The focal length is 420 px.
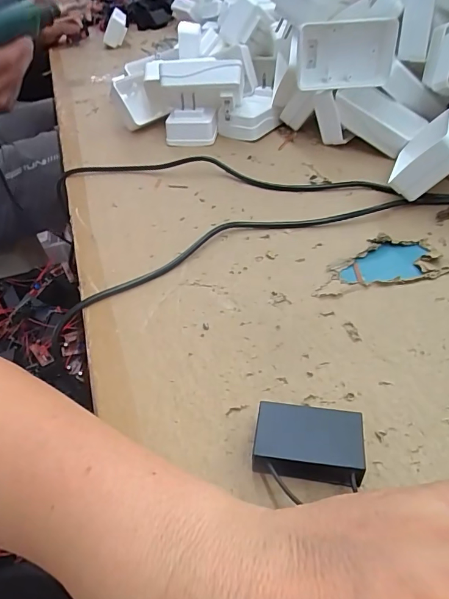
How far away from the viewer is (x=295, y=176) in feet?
1.338

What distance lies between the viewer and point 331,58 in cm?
41.2

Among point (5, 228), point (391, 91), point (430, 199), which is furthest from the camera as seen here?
point (5, 228)

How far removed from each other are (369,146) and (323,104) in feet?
0.212

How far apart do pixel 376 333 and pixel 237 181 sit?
21.7 centimetres

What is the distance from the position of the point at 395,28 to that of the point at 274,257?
253 millimetres

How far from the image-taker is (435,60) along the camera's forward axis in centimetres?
40.4

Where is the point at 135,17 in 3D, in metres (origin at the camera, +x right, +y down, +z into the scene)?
(-0.213, -0.676, 1.011)

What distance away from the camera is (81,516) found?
13.8 centimetres

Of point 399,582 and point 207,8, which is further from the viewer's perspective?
point 207,8

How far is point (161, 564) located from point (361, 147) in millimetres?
428

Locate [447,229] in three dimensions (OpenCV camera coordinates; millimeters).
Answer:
(174, -55, 329)

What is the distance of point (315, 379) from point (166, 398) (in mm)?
83

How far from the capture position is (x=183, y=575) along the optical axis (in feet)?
0.393

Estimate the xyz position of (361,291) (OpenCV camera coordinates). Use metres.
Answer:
(0.092, -0.006, 0.282)

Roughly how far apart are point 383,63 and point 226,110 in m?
0.163

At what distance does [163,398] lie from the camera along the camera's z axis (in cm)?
23.2

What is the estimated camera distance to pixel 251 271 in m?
0.309

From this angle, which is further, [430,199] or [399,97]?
[399,97]

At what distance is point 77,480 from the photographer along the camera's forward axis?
5.82 inches

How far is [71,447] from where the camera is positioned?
16.0 cm

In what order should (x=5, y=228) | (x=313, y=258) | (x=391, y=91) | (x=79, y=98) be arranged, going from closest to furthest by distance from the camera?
(x=313, y=258) < (x=391, y=91) < (x=79, y=98) < (x=5, y=228)

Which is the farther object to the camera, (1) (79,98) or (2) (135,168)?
(1) (79,98)
